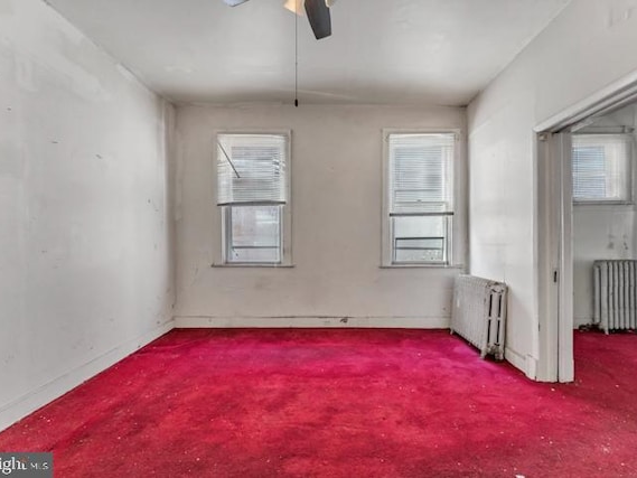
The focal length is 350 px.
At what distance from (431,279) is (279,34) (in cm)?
307

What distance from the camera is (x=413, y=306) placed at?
425 centimetres

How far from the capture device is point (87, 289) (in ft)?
9.35

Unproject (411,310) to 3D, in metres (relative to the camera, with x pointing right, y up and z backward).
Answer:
(1.14, -0.88, -4.24)

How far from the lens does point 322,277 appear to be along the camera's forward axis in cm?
429

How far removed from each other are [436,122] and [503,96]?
3.40ft

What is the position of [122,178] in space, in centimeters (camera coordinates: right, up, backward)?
(-182, 56, -335)

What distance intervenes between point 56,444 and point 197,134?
3.37m

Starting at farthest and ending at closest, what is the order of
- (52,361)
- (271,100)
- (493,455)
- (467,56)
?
(271,100), (467,56), (52,361), (493,455)

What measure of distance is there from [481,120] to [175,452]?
396 cm

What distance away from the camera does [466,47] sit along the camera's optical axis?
2.89 metres

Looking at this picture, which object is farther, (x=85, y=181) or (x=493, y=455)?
(x=85, y=181)

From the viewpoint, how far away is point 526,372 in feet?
9.10

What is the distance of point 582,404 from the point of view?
89.3 inches

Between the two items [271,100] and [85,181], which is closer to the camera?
[85,181]

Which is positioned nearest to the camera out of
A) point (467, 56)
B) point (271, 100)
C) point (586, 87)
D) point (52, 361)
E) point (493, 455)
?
point (493, 455)

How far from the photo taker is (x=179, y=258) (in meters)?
4.38

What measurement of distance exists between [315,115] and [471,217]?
7.37ft

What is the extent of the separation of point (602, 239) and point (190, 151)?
5165 mm

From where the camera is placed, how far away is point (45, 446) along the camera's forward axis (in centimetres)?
196

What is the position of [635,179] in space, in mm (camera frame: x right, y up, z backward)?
(3883, 727, -4124)

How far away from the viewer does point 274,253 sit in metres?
4.39

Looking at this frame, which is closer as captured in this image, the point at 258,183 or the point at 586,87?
the point at 586,87
